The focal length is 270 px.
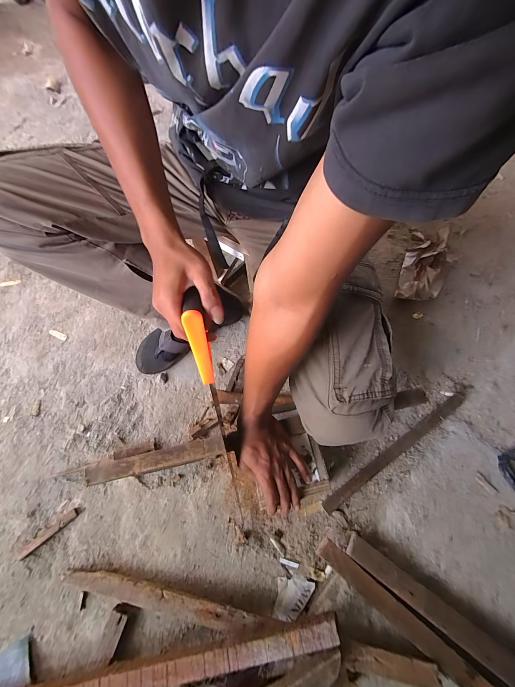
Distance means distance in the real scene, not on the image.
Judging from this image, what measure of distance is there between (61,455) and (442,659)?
729 mm

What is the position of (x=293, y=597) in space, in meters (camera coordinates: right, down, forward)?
(0.060, 0.424, 0.453)

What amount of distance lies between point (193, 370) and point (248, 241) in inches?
13.15

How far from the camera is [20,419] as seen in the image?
2.023 ft

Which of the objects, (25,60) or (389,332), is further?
(25,60)

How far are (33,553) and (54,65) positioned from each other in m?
2.29

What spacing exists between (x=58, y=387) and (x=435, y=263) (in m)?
1.01

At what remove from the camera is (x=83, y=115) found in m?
1.23

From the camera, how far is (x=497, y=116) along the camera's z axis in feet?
0.40

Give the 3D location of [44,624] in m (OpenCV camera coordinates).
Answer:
(-0.356, 0.468, 0.452)

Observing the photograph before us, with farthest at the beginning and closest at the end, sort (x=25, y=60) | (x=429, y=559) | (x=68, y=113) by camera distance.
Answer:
(x=25, y=60), (x=68, y=113), (x=429, y=559)

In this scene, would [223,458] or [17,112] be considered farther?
[17,112]

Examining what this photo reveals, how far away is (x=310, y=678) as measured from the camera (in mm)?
356

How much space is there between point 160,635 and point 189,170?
2.494ft

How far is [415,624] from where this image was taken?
0.40 m

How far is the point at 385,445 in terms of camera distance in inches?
22.01

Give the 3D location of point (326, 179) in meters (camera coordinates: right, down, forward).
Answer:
(0.044, -0.104, 0.172)

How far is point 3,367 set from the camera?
0.69 m

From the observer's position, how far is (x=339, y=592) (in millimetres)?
441

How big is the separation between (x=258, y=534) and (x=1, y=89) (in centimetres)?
223.2

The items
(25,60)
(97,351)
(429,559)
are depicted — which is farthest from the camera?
(25,60)

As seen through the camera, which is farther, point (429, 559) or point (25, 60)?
point (25, 60)

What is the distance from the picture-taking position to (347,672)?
378mm
